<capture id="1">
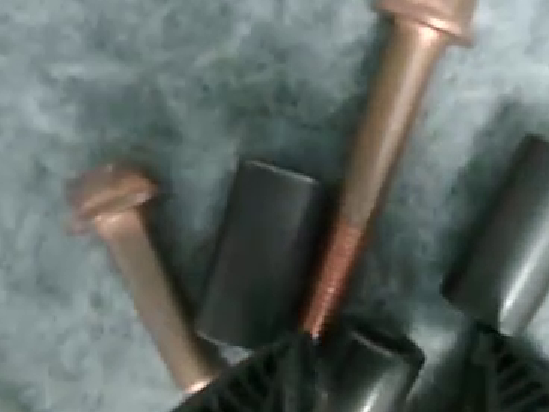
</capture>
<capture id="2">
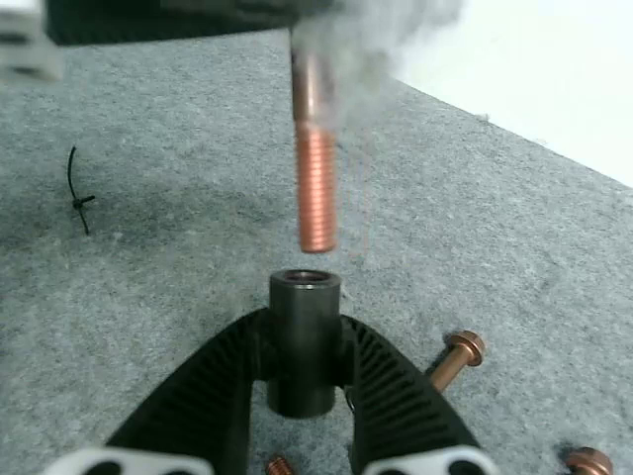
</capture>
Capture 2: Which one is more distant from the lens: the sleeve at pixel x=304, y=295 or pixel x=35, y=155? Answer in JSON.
{"estimate": "pixel x=35, y=155"}
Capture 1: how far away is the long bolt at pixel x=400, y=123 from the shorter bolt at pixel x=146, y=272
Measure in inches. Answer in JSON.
{"estimate_in": 2.1}
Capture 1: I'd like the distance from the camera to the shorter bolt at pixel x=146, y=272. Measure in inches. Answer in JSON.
{"estimate_in": 4.9}
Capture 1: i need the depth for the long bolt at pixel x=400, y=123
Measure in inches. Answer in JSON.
{"estimate_in": 4.5}
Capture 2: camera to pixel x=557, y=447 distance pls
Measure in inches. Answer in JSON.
{"estimate_in": 8.0}
